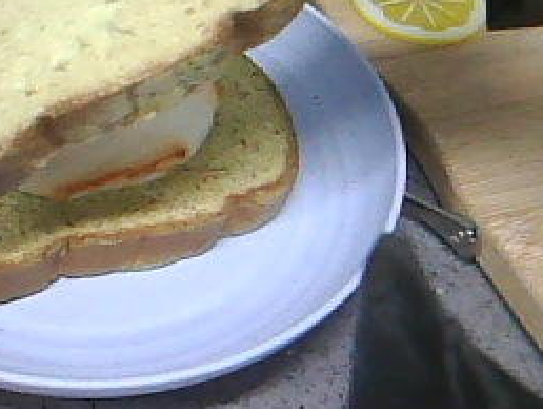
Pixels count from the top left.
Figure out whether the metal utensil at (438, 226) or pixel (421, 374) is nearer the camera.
pixel (421, 374)
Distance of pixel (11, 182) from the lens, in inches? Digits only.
11
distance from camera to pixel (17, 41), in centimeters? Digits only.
28
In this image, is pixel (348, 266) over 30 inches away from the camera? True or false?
False.
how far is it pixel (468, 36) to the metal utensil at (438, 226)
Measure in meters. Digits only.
0.10
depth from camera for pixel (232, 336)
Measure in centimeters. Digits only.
33
